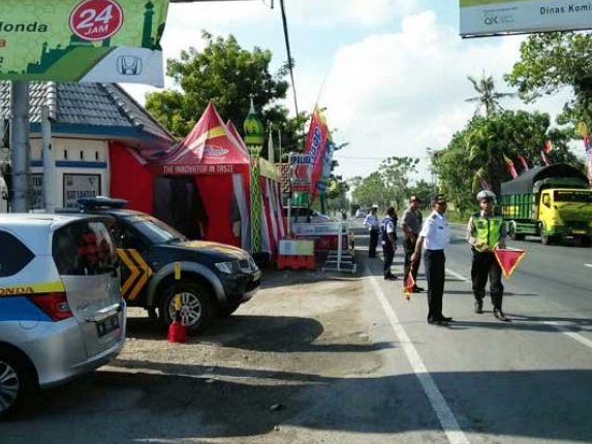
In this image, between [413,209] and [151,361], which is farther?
[413,209]

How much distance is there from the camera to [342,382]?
6.83 metres

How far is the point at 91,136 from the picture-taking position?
16430 millimetres

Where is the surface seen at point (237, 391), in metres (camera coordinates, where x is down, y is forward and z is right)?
(1.71, 6.73, -0.59)

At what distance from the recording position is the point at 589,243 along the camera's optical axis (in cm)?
2705

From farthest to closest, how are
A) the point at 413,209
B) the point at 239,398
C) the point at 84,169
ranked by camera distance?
1. the point at 84,169
2. the point at 413,209
3. the point at 239,398

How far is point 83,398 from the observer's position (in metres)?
6.56

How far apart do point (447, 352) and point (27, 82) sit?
20.7 feet

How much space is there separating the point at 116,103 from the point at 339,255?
707cm

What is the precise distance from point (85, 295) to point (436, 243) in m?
5.18

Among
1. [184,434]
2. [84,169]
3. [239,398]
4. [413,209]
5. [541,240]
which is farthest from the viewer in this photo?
[541,240]

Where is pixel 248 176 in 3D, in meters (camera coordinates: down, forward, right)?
(-1.19, 17.24, -1.23)

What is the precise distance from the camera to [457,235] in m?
35.9

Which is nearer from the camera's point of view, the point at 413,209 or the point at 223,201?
the point at 413,209

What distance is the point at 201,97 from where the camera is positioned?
106 ft

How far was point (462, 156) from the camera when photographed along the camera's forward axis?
210 ft

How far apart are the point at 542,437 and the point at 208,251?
5659 mm

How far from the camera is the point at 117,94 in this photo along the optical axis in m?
18.2

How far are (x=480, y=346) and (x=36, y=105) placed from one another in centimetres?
1237

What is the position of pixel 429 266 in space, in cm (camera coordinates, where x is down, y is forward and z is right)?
(64, 951, 190)

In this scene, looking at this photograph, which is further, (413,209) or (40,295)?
(413,209)

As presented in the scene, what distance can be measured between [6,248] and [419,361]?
4.38 meters

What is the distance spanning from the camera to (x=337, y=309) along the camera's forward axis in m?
11.5
